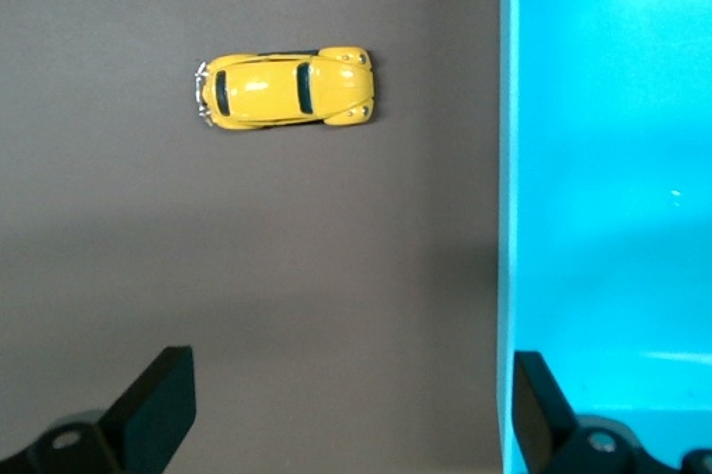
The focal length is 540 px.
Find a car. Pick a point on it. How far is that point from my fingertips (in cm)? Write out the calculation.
Where the fingertips would meet: at (358, 362), depth ≈ 16.4 cm
Car: at (286, 91), depth ≈ 31.9 cm
Forward = object depth − fingertip depth = 31.9 − 16.4 = 15.5 cm
Right of the fingertips ≈ -5.3 cm
Down from the fingertips ≈ -10.3 cm
Distance = √(forward² + right² + down²) = √(15.5² + (-5.3)² + (-10.3)²) = 19.4 cm
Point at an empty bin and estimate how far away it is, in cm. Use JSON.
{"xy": [672, 178], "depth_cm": 34.5}
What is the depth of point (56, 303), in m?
0.382
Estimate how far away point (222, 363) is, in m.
0.383
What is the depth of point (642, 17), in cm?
32.9
